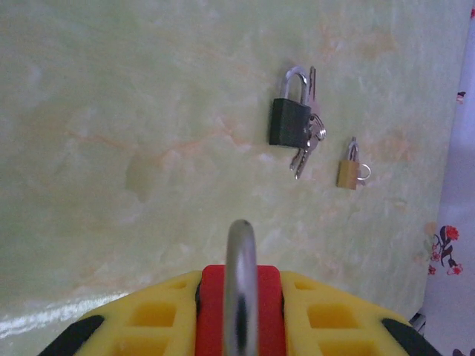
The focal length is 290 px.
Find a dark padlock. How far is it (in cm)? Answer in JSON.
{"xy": [291, 115], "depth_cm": 17.5}
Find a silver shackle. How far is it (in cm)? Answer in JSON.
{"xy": [241, 300], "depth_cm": 5.6}
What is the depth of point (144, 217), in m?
0.128
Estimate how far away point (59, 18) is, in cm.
9.7
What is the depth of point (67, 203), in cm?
10.6
